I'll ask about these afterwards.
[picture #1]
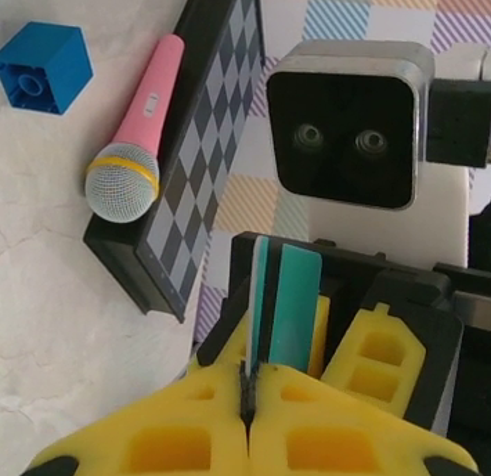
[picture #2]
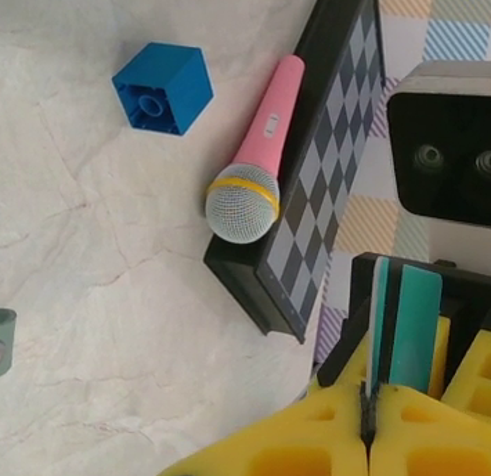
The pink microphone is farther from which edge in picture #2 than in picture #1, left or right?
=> left
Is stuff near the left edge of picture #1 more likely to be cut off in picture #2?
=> no
